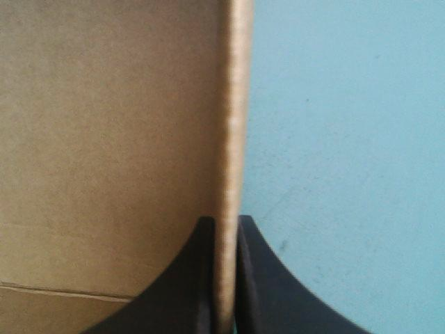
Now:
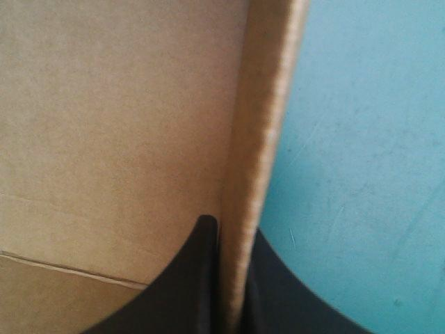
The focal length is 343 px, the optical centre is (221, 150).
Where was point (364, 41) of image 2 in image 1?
[253, 95]
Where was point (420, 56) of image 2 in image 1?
[283, 111]
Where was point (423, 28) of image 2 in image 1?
[286, 96]
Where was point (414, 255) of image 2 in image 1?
[261, 231]
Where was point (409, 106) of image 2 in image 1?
[272, 138]
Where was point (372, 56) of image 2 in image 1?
[256, 104]
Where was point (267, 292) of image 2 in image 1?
on the gripper
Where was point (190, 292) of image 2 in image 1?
on the gripper
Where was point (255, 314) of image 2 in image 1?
on the gripper
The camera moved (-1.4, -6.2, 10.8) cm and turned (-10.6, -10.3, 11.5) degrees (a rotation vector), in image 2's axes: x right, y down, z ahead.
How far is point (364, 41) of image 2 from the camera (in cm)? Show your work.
Same point in image 1: (253, 95)
Lens distortion: small
Corrected for the turn = (253, 95) rotated by (10.6, 10.3, -11.5) degrees = (301, 12)
Parallax in x = 301 - 364 = -63 px
Pixels from centre = 301 - 221 = 80 px
Depth = (focal length × move right - pixels from centre × move ahead) / parallax = (343 × (-1.4) - 80 × 10.8) / (-63) = (-480.2 - 864) / (-63) = -1344.2 / (-63) = 21.3 cm
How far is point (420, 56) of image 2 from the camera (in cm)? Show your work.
Same point in image 1: (283, 111)
Lens distortion: small
Corrected for the turn = (283, 111) rotated by (10.6, 10.3, -11.5) degrees = (337, 22)
Parallax in x = 337 - 420 = -83 px
Pixels from centre = 337 - 221 = 116 px
Depth = (focal length × move right - pixels from centre × move ahead) / parallax = (343 × (-1.4) - 116 × 10.8) / (-83) = (-480.2 - 1252.8) / (-83) = -1733 / (-83) = 20.9 cm
